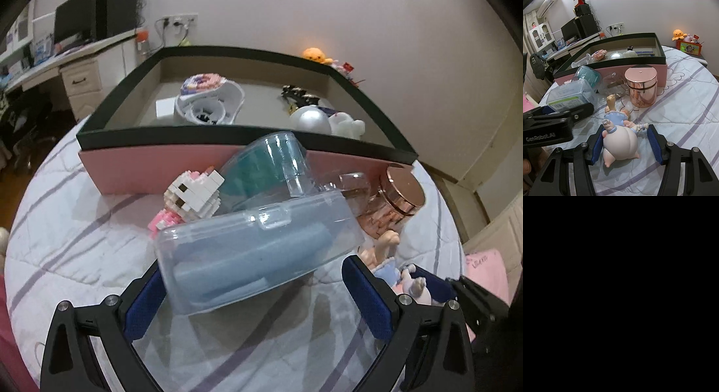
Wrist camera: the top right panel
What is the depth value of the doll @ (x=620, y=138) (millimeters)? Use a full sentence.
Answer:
Relative to the camera, the doll @ (x=620, y=138) sits at a depth of 80mm.
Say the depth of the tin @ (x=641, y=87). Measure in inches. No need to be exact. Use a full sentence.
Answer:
The distance from the camera to the tin @ (x=641, y=87) is 4in.
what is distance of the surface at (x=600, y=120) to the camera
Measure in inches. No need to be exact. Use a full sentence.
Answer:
The camera sees the surface at (x=600, y=120) at a depth of 6in.
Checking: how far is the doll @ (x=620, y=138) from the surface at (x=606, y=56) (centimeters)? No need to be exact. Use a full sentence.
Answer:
The direct distance between the doll @ (x=620, y=138) and the surface at (x=606, y=56) works out to 29cm.
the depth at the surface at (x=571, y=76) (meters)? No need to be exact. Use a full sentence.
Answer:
Seen from the camera, the surface at (x=571, y=76) lies at a depth of 0.19m.
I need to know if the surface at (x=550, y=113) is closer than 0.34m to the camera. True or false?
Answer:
true
